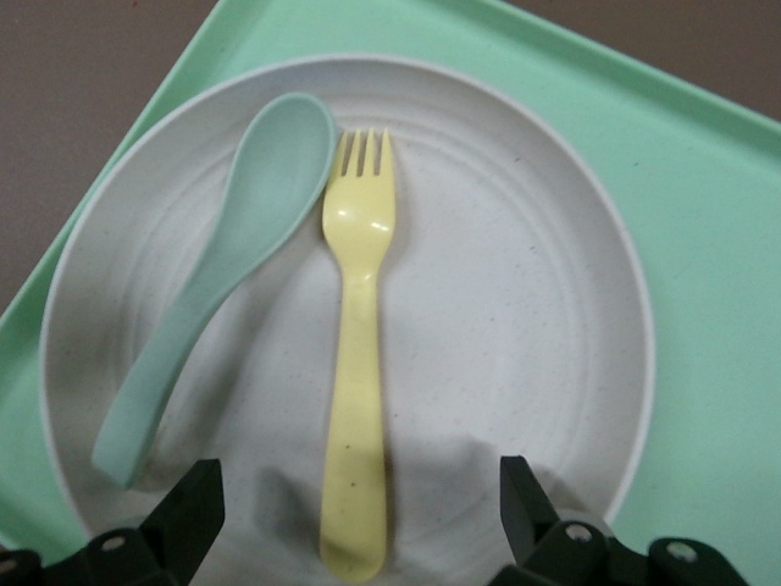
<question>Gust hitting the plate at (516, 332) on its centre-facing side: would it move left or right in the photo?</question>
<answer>right</answer>
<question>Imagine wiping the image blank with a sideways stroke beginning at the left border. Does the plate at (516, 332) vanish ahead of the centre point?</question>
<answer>no</answer>
